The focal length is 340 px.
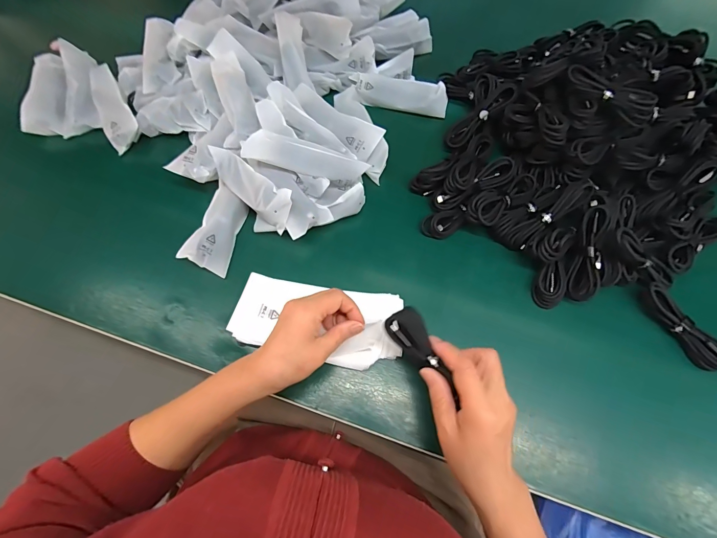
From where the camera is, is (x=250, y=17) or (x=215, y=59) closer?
(x=215, y=59)

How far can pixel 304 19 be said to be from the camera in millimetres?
499

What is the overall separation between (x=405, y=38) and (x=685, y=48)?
395 millimetres

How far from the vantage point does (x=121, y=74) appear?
527 mm

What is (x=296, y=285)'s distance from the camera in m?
0.414

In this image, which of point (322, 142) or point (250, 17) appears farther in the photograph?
point (250, 17)

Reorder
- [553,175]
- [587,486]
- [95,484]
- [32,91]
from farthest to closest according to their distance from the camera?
[32,91]
[553,175]
[587,486]
[95,484]

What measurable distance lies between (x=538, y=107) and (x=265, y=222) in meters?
0.378

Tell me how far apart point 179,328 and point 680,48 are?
2.538ft

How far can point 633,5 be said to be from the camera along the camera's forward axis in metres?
0.723

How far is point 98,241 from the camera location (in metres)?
0.567

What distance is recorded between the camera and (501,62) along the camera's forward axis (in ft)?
1.707

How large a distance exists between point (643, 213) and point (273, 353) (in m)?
0.492

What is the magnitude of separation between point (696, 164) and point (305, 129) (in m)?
0.505

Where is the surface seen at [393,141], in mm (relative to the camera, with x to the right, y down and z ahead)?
(54, -196, 521)

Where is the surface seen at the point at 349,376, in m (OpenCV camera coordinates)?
(-0.010, 0.124, 0.387)

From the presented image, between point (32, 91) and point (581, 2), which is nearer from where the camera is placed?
point (32, 91)

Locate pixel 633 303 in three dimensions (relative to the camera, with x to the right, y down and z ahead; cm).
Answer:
(33.4, 4.1, 40.9)

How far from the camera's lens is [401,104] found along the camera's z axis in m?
0.518

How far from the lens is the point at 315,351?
32.1cm

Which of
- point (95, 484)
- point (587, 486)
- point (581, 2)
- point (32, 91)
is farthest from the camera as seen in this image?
point (581, 2)

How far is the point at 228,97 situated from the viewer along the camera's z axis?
463mm

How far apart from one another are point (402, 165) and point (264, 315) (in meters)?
0.293
